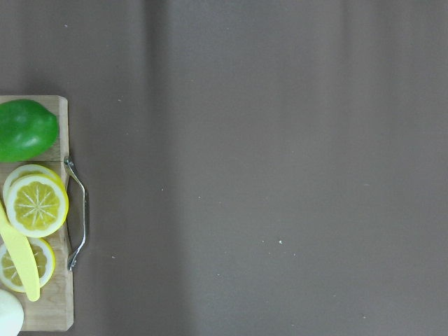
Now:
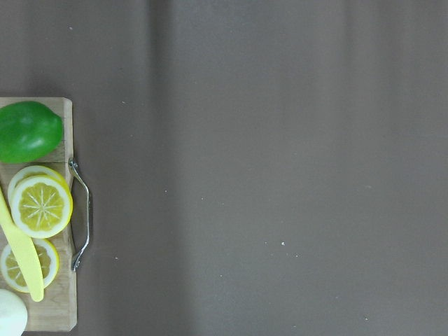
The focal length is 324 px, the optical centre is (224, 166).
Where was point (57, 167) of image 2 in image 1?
[53, 166]
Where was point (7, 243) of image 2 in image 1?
[2, 243]
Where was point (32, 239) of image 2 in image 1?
[28, 238]
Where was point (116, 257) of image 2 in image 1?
[113, 257]
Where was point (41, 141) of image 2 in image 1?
[36, 140]
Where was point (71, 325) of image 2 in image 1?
[67, 325]
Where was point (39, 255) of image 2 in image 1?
[35, 254]
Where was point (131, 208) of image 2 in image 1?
[127, 207]
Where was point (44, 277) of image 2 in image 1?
[40, 276]
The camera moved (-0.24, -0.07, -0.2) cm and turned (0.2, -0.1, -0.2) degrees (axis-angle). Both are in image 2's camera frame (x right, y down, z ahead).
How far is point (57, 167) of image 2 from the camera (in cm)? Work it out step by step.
In image 1: (53, 166)
Lens distortion: small
Without the rotation = (53, 166) rotated by (-0.2, 0.1, 0.2) degrees = (54, 167)
Parallax in x = 54 - 57 = -3 px, too small to triangulate
Depth by eye ≈ 32.1 cm
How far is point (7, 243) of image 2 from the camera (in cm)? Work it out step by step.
In image 1: (2, 243)
Lens distortion: small
Without the rotation = (2, 243) rotated by (-0.2, 0.1, 0.2) degrees = (2, 243)
Parallax in x = 2 - 7 = -5 px, too small to triangulate
Depth by eye ≈ 32.4 cm
